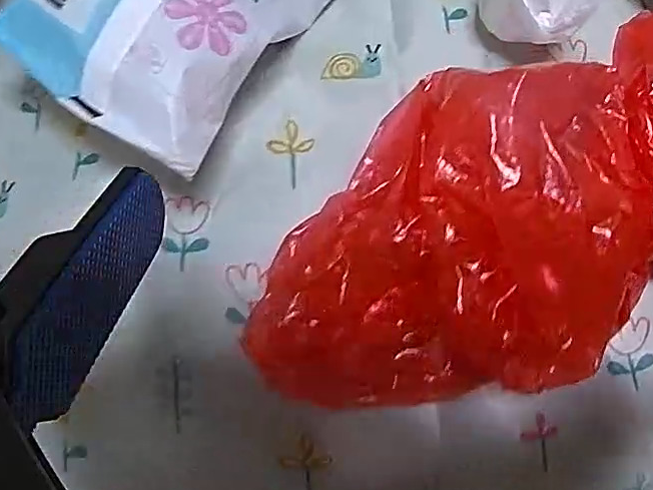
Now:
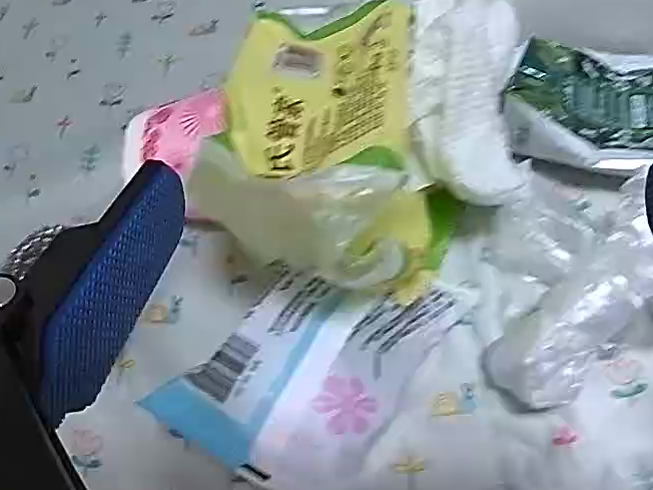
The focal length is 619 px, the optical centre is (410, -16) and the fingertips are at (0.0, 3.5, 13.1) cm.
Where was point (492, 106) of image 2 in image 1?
out of view
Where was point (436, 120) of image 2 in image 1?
out of view
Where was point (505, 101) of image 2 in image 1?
out of view
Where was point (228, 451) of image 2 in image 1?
[62, 78]
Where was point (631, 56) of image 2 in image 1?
out of view
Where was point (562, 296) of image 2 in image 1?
out of view
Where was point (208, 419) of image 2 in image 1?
[45, 35]
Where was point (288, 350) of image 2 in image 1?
out of view
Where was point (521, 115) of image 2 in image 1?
out of view
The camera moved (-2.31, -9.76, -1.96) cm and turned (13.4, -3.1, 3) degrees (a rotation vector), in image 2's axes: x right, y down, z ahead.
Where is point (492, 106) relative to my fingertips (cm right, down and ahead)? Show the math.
In image 1: out of view, so can't triangulate
Estimated depth ≈ 25.7 cm
Right of the camera ≈ 3.5 cm
Down from the camera ≈ 5.2 cm
Offset = (right, down, depth) - fingertips = (3.5, 5.2, 25.7) - (0.0, 3.5, 13.1) = (3.5, 1.7, 12.6) cm
If I closed now, would that point be between the fingertips? no
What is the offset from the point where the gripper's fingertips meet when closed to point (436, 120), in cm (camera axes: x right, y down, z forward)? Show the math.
In image 1: out of view, so can't triangulate
Estimated depth ≈ 24.8 cm
Right of the camera = (x - centre x) · depth / focal length = (436 - 410) · 24.8 / 619 = 1.0 cm
Down from the camera = (y - centre y) · depth / focal length = (120 - (-16)) · 24.8 / 619 = 5.4 cm
Offset = (right, down, depth) - fingertips = (1.0, 5.4, 24.8) - (0.0, 3.5, 13.1) = (1.0, 1.9, 11.7) cm
If I closed now, would that point be between the fingertips? no
